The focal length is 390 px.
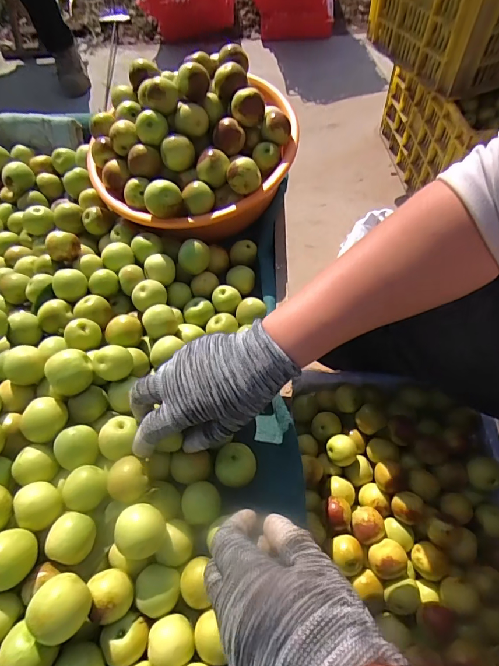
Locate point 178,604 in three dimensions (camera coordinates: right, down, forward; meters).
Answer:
(-0.055, 0.210, 0.302)

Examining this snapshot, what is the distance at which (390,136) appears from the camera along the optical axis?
49.51 inches

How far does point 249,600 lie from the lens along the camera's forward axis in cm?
20.9

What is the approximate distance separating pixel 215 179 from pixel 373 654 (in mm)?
430

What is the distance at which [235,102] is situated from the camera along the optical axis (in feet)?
1.49

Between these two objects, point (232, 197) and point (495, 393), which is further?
point (232, 197)

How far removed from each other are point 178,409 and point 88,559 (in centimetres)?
14.0

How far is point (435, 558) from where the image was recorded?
0.43 m

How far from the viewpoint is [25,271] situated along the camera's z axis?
0.46 meters

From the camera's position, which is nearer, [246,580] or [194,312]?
[246,580]

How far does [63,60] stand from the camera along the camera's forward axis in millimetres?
1534

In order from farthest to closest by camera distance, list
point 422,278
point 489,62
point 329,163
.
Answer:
point 329,163
point 489,62
point 422,278

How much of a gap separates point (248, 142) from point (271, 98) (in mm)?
96

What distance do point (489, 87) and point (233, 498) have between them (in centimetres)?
104.6

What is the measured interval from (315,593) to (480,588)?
1.037 ft

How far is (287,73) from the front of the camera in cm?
162.7

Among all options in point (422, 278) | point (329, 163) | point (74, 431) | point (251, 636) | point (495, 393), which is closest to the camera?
point (251, 636)

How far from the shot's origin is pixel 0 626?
26.8cm

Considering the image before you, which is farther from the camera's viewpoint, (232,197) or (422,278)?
(232,197)

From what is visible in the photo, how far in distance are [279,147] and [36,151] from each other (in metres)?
0.38

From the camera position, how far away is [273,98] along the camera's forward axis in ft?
1.73

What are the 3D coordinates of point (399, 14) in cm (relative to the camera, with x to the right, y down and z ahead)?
(35.1, -74.8, 91.6)

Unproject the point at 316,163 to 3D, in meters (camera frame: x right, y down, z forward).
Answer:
(0.215, -0.546, 1.259)
